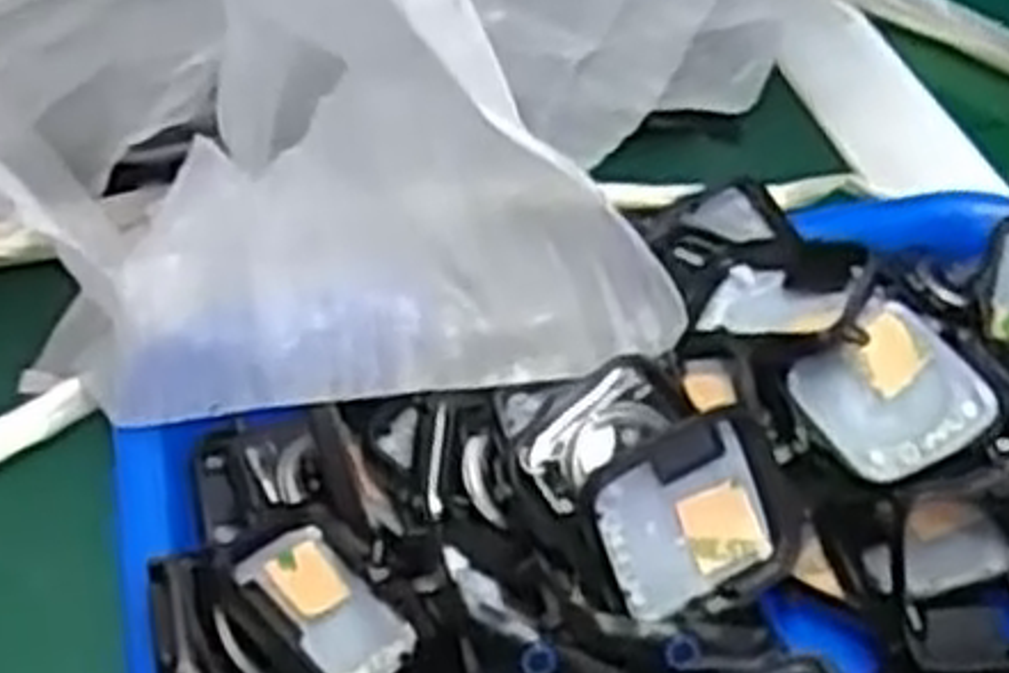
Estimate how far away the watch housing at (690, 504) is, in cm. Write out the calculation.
Edge pixels: (600, 554), (784, 475)
True size ≈ 4.0 cm
Size in pixels = √((784 - 600)² + (554 - 475)²) = 200 px
Focal length ≈ 1530 px
Distance = focal length · true size / size in pixels = 1530 · 4.0 / 200 = 30.6 cm
